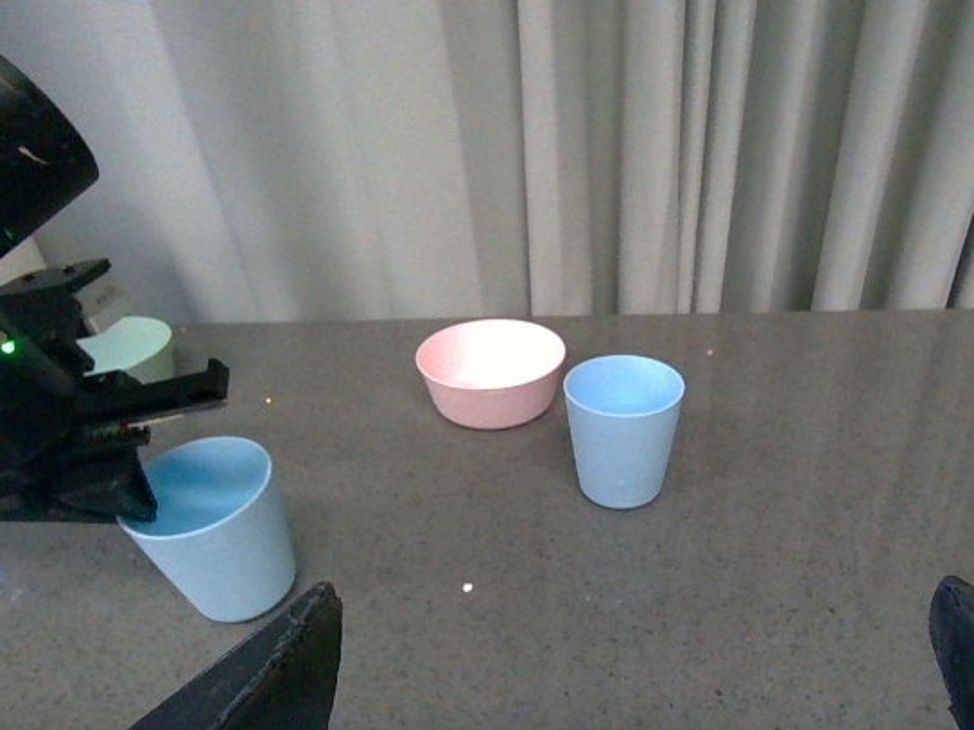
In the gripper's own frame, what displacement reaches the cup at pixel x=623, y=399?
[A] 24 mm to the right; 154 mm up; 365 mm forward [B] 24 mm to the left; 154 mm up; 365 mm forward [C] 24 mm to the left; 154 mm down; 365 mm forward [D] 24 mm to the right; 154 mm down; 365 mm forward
D
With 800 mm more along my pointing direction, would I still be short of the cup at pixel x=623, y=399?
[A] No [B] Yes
A
